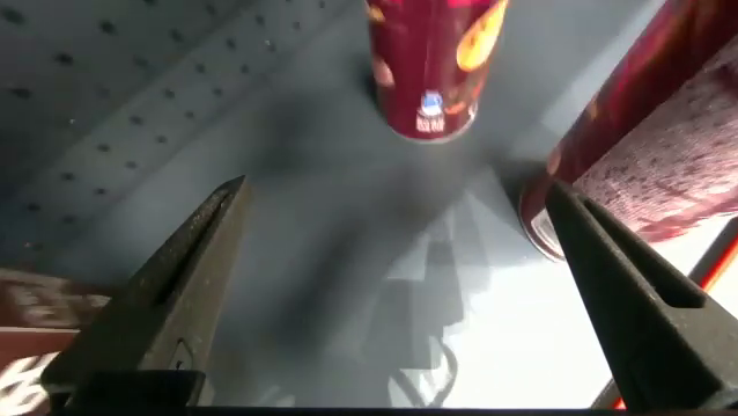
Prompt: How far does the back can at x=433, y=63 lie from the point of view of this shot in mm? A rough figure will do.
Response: 178

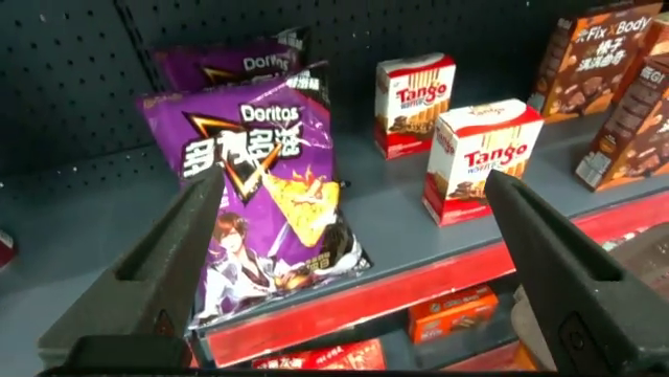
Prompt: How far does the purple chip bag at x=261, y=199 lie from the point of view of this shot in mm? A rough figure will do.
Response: 336

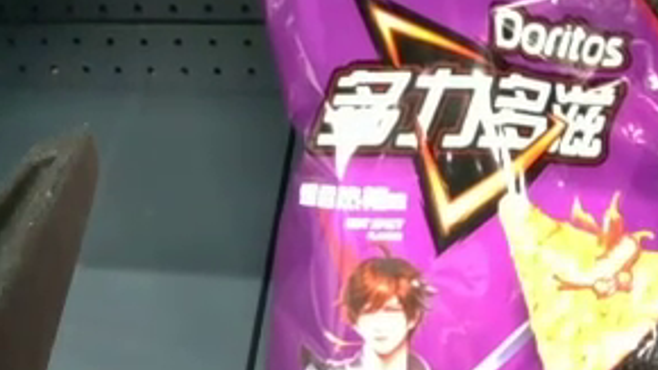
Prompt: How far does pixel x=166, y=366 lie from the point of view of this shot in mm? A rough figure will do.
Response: 394

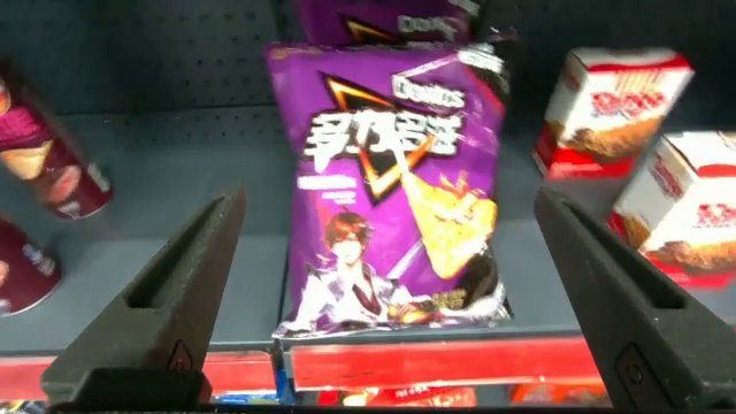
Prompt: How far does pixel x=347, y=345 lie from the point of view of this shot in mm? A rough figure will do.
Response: 318

